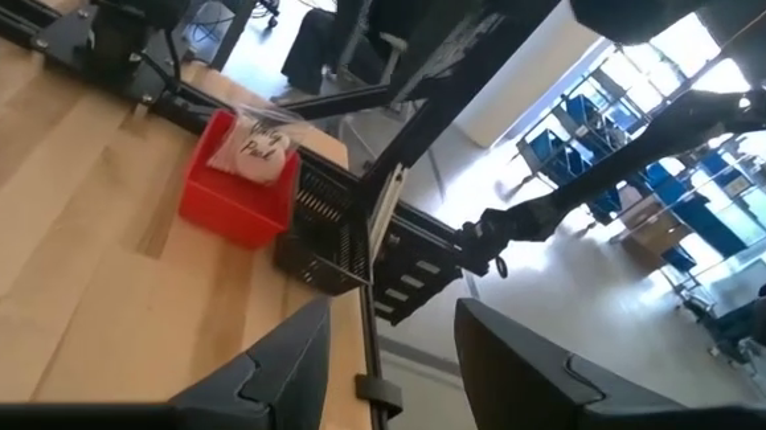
Input: How far forward, along the gripper's axis, is the red bin at pixel [240, 207] from the tips of the jaws? I need it in millimeters. A rough figure will do. Leave out the unit.
Output: 312
Input: Would lining up on the red bin at pixel [240, 207] mean heading right?
Output: no
